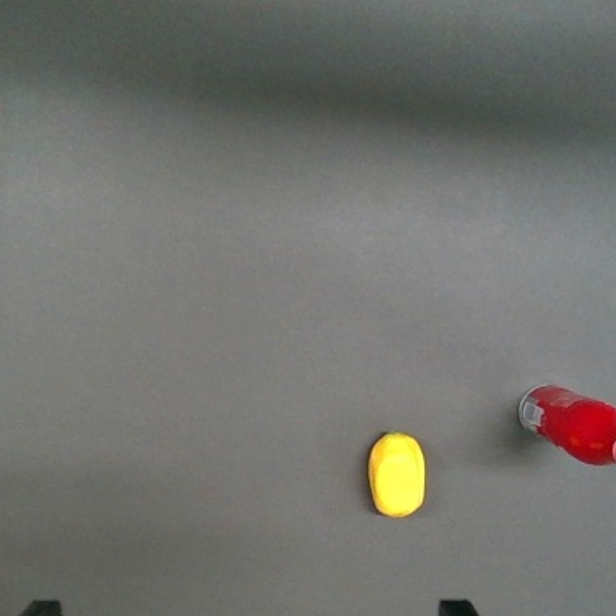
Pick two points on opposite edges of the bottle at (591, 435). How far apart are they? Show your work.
Physical span ≈ 5.1 cm
Edges: (583, 461), (603, 401)
Apparent span = √((603 - 583)² + (461 - 401)²) = 63 px
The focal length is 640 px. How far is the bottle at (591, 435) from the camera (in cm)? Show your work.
Depth = focal length · physical span / apparent span = 640 · 5.1 / 63 = 51.8 cm
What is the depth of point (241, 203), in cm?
58.4
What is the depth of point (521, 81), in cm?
56.8
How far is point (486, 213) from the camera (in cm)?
58.5
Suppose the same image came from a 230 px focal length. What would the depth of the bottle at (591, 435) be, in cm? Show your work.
Depth = focal length · physical span / apparent span = 230 · 5.1 / 63 = 18.6 cm
